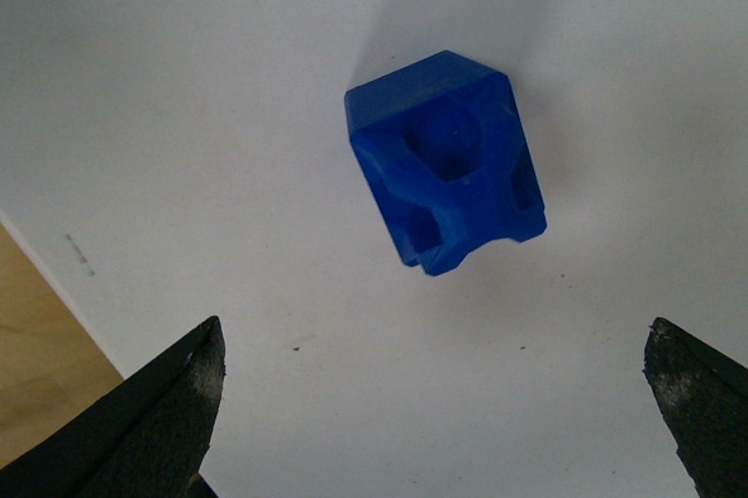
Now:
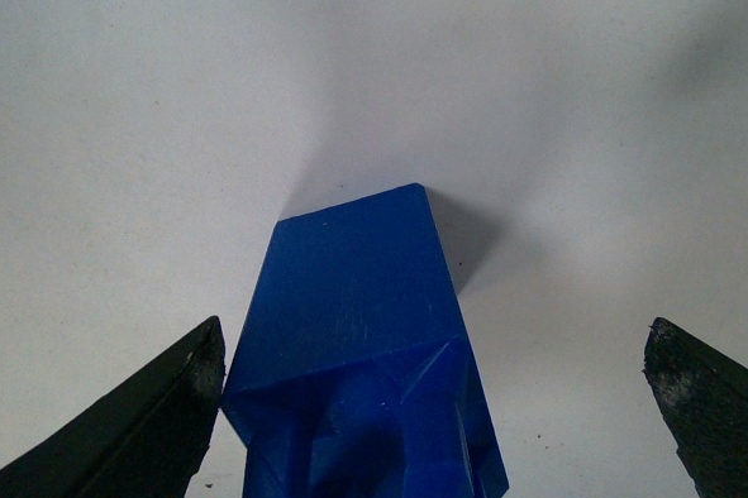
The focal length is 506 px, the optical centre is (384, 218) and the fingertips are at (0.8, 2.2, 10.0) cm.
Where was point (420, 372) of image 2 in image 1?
[479, 96]
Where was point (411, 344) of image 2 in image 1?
[470, 81]
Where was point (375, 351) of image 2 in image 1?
[447, 90]
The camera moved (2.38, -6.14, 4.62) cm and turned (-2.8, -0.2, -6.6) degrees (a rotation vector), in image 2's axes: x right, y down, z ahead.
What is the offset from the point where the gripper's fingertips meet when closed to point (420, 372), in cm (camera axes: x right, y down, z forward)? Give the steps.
Match in image 1: (479, 96)
Lens distortion: small
With the camera's turn undone = (479, 96) rotated by (2.8, 0.2, 6.6) degrees = (497, 82)
Shift in y = 82 - 372 = -290 px
Pixels from centre = 82 - 218 = -136 px
Depth = (focal length · move down - pixels from centre · move ahead) / shift = (506 · (-6.14) - (-136) · 4.62) / (-290) = (-3106.84 - (-628.32)) / (-290) = -2478.52 / (-290) = 8.5 cm
Right of the camera = (x - centre x) · depth / focal length = (420 - 384) · 8.5 / 506 = 0.6 cm
Down from the camera = (y - centre y) · depth / focal length = (372 - 218) · 8.5 / 506 = 2.6 cm
Offset = (right, down, depth) - fingertips = (0.6, 2.6, 8.5) - (0.8, 2.2, 10.0) = (-0.2, 0.4, -1.5) cm
Would closing now pinch that exact spot? yes
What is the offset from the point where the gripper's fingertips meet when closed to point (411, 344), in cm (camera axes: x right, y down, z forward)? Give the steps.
Match in image 1: (470, 81)
Lens distortion: small
With the camera's turn undone = (470, 81) rotated by (2.8, 0.2, 6.6) degrees = (490, 65)
Shift in y = 65 - 344 = -279 px
Pixels from centre = 65 - 218 = -153 px
Depth = (focal length · move down - pixels from centre · move ahead) / shift = (506 · (-6.14) - (-153) · 4.62) / (-279) = (-3106.84 - (-706.86)) / (-279) = -2399.98 / (-279) = 8.6 cm
Right of the camera = (x - centre x) · depth / focal length = (411 - 384) · 8.6 / 506 = 0.5 cm
Down from the camera = (y - centre y) · depth / focal length = (344 - 218) · 8.6 / 506 = 2.1 cm
Offset = (right, down, depth) - fingertips = (0.5, 2.1, 8.6) - (0.8, 2.2, 10.0) = (-0.3, -0.1, -1.4) cm
Would closing now pinch that exact spot? yes
